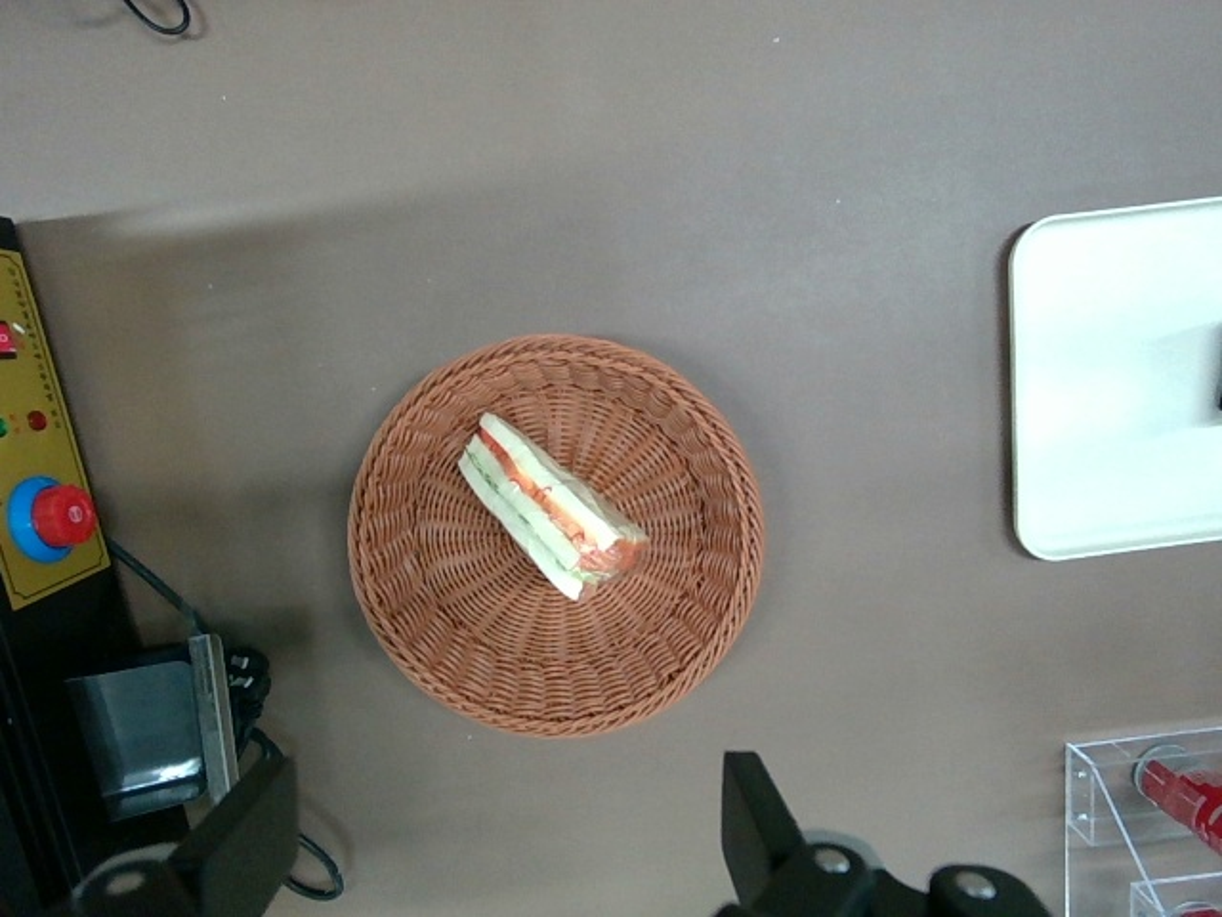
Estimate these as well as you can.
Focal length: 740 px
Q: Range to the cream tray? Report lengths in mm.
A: ~569mm
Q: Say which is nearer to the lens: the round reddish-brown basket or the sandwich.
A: the sandwich
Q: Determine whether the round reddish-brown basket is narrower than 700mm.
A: yes
